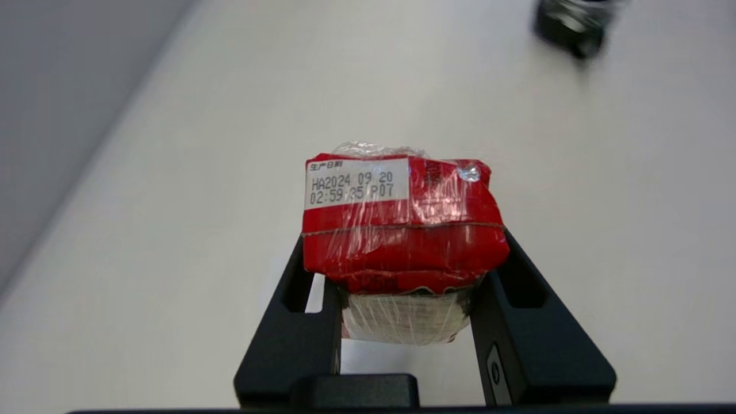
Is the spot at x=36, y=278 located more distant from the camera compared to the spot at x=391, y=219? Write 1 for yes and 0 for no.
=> 1
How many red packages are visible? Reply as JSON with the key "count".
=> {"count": 1}
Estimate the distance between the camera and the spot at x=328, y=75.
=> 35.7 centimetres
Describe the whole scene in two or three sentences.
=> A black two-fingered gripper holds a small red package wrapped in clear film, with a white label printed with a date code. Behind it is a plain pale surface, with a grey area at the left. A blurry dark object sits near the top right.
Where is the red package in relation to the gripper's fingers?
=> The red package is between the gripper's two black fingers.
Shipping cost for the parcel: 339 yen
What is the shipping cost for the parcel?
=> 339 yen
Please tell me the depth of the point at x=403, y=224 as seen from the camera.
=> 7.3 centimetres
